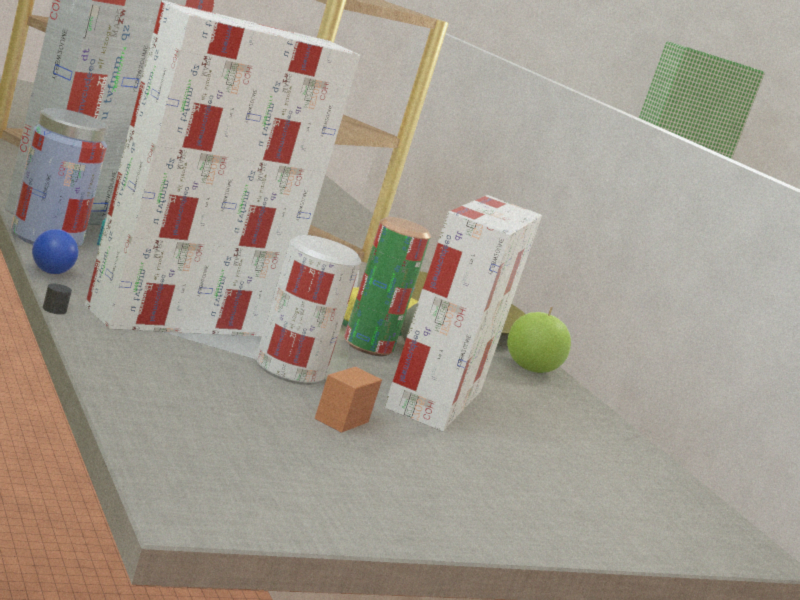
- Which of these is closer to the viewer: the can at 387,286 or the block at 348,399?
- The block
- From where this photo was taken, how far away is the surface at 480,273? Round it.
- 109 cm
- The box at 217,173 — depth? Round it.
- 112 cm
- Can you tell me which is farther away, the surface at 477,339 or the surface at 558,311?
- The surface at 558,311
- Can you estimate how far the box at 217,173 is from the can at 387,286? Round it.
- 22 cm
